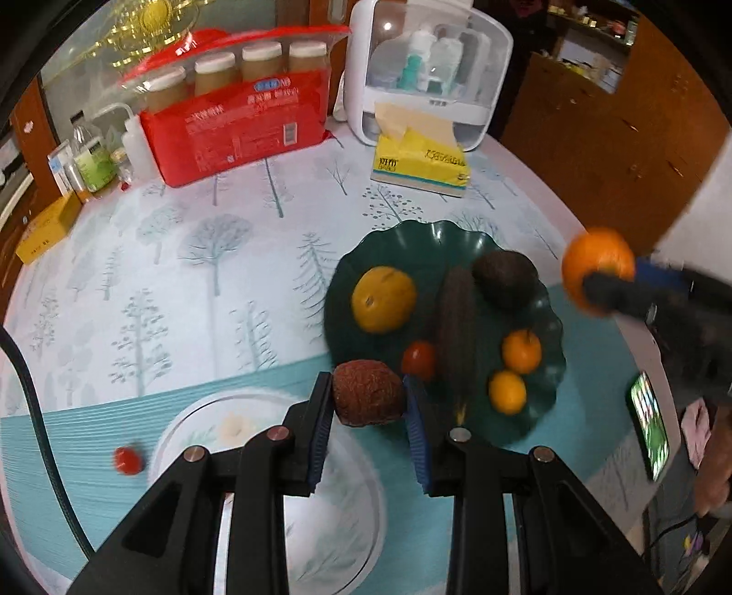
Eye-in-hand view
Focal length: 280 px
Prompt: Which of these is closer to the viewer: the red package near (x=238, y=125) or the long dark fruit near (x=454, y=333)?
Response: the long dark fruit

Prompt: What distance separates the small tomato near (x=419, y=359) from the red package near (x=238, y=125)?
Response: approximately 38 centimeters

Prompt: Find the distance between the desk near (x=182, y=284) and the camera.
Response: approximately 26 centimeters

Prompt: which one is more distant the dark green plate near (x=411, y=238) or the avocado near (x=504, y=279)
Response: the dark green plate

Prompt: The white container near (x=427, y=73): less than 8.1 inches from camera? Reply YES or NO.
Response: NO

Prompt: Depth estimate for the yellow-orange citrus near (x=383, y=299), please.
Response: approximately 21 centimeters

